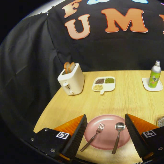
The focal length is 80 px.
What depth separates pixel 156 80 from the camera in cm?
29.2

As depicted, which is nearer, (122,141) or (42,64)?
(122,141)

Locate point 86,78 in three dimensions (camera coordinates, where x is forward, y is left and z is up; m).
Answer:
(0.723, -0.039, 0.035)

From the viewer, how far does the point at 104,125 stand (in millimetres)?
293

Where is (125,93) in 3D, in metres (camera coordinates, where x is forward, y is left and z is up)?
(0.409, -0.251, -0.080)

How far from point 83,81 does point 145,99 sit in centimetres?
46.1

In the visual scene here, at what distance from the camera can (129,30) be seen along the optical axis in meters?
0.406

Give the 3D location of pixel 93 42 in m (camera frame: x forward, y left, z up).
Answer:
(0.650, -0.079, 0.419)

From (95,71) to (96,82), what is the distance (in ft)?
0.712

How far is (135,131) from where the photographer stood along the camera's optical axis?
0.205ft

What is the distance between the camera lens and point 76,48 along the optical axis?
78.6 cm

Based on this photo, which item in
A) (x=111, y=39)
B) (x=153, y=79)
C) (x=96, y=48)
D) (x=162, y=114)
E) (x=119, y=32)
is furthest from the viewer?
(x=96, y=48)

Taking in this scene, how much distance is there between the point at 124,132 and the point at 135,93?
10.60 inches

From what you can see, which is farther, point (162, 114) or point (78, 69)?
point (78, 69)

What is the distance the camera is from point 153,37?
31.9cm

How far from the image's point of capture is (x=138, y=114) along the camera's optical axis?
263mm

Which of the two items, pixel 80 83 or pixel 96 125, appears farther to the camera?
pixel 80 83

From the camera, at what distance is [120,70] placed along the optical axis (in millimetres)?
644

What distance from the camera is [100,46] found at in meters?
0.644

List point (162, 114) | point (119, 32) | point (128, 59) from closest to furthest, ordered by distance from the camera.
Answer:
point (162, 114) → point (119, 32) → point (128, 59)

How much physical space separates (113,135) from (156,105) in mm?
270

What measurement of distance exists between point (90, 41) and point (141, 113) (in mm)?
758

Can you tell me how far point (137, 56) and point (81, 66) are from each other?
0.628m
